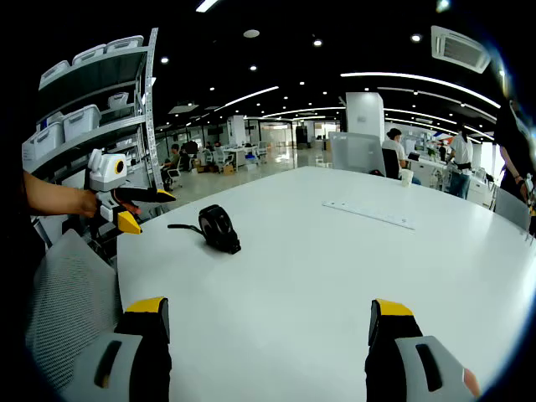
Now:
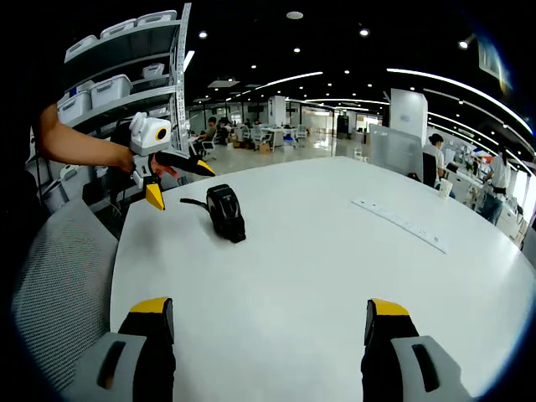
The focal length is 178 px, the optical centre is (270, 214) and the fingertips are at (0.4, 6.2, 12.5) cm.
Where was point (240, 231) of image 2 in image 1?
[235, 243]
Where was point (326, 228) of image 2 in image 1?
[307, 229]
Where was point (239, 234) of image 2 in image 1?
[234, 245]
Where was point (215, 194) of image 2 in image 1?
[209, 214]
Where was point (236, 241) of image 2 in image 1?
[233, 253]
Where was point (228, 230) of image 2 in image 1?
[224, 244]
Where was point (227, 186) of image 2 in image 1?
[217, 206]
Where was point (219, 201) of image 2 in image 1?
[214, 219]
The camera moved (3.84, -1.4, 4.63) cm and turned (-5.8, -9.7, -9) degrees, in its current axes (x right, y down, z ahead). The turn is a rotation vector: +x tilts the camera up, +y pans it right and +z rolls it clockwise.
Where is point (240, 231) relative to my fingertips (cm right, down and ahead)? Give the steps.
In image 1: (235, 243)
Lens distortion: small
With the camera's turn undone = (235, 243) rotated by (5.8, 9.7, 9) degrees = (263, 221)
Disparity in x = 263 - 240 = 23 px
Pixels from centre = 263 - 270 = -7 px
Depth = (focal length * move right - pixels from centre * move ahead) / disparity = (178 * 3.84 - (-7) * 4.63) / 23 = (683.52 - (-32.41)) / 23 = 715.93 / 23 = 31.1 cm
Right of the camera = (x - centre x) * depth / focal length = (240 - 270) * 31.1 / 178 = -5.2 cm
Down from the camera = (y - centre y) * depth / focal length = (231 - 214) * 31.1 / 178 = 3.0 cm
From the fingertips = (right, down, depth) - fingertips = (-5.2, 3.0, 31.1) - (0.4, 6.2, 12.5) = (-5.6, -3.2, 18.6) cm
Between the fingers? no
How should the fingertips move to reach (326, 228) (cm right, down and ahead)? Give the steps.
In image 1: (307, 229)
Lens distortion: too large to triangulate
Depth by eye ≈ 34.3 cm
Right of the camera ≈ 11.2 cm
Down from the camera ≈ 2.7 cm
From the fingertips = (right, down, depth) - fingertips = (11.2, 2.7, 34.3) - (0.4, 6.2, 12.5) = (10.8, -3.5, 21.8) cm
Between the fingers? no
